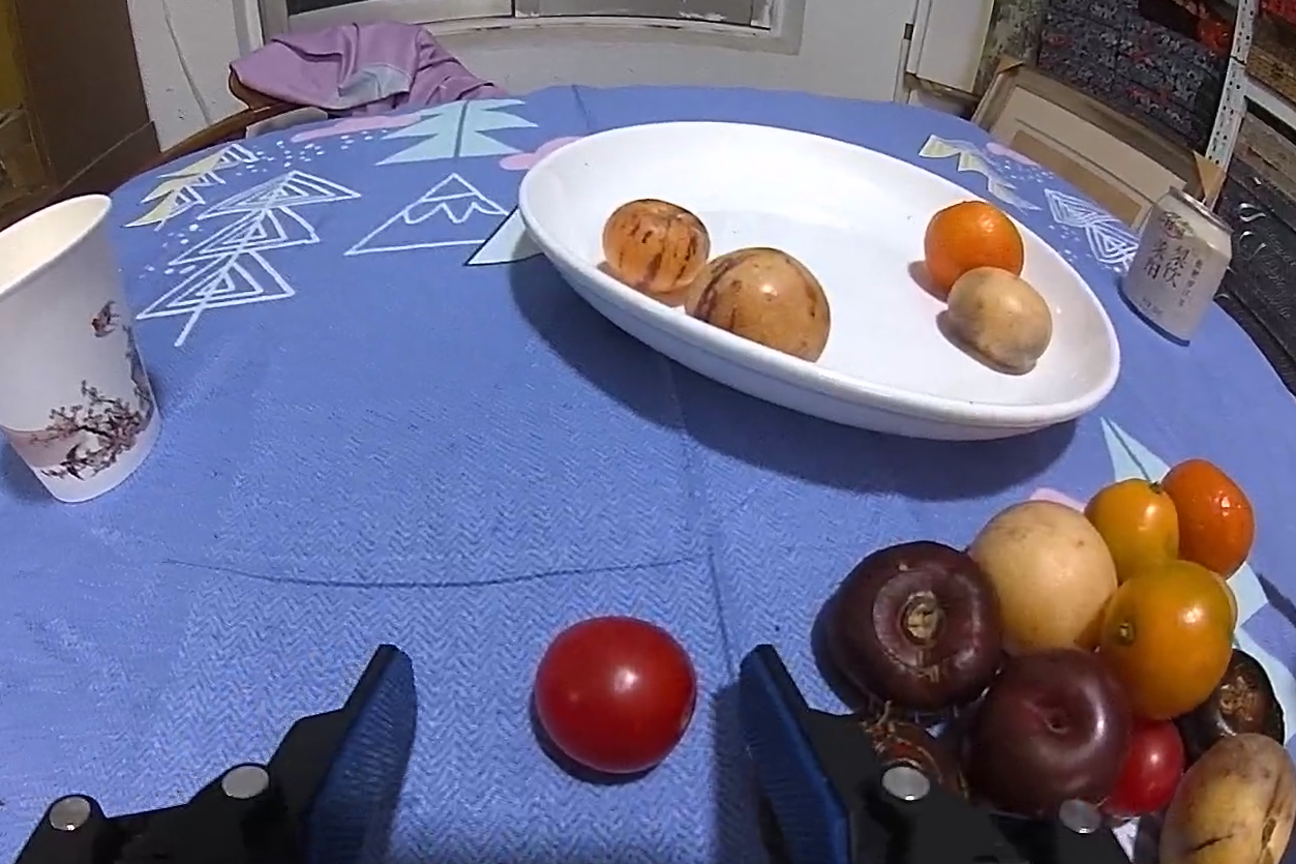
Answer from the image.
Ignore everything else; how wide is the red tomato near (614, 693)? 1.2 inches
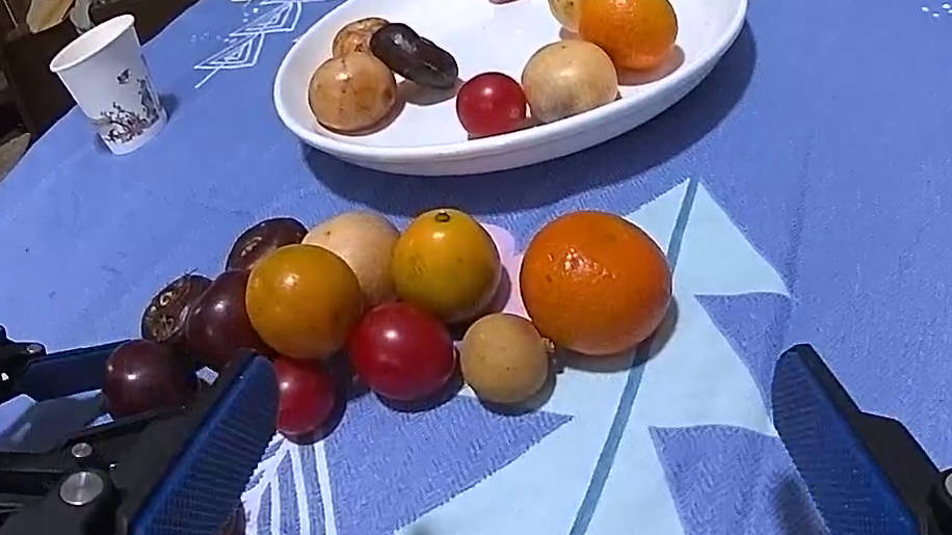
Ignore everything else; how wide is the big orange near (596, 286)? 1.8 inches
